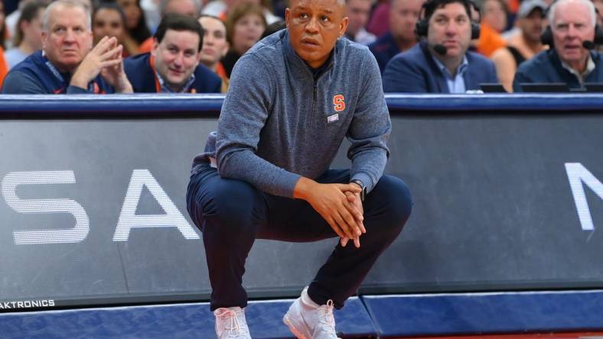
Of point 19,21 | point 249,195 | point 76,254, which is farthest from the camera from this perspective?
point 19,21

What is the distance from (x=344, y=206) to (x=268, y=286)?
165cm

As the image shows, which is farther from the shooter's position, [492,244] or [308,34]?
[492,244]

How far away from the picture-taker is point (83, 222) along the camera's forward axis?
8.37 m

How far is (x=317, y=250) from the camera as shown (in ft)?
28.4

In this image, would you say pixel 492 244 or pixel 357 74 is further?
pixel 492 244

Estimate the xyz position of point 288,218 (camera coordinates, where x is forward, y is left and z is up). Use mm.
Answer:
(7340, 47, -172)

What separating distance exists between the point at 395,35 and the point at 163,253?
7.07 m

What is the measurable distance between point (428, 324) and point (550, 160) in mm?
1446

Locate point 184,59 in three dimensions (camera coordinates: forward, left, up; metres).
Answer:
(11.88, 0.66, 0.62)

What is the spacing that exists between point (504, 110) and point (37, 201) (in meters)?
2.21

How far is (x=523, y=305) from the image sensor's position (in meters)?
8.43

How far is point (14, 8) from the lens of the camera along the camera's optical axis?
64.6 feet

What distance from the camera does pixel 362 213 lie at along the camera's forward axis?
6.97 meters

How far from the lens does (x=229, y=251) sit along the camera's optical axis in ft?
22.6

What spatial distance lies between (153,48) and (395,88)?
5.05 feet

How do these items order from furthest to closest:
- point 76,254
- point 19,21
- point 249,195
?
point 19,21 → point 76,254 → point 249,195

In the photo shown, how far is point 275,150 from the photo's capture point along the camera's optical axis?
23.9 ft

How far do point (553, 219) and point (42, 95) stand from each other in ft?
7.36

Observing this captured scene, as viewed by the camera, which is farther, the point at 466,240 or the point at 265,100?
the point at 466,240

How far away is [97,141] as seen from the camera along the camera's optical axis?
28.5ft

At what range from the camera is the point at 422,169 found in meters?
9.08

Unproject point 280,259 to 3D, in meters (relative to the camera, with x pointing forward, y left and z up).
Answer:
(8.58, 0.09, -0.37)
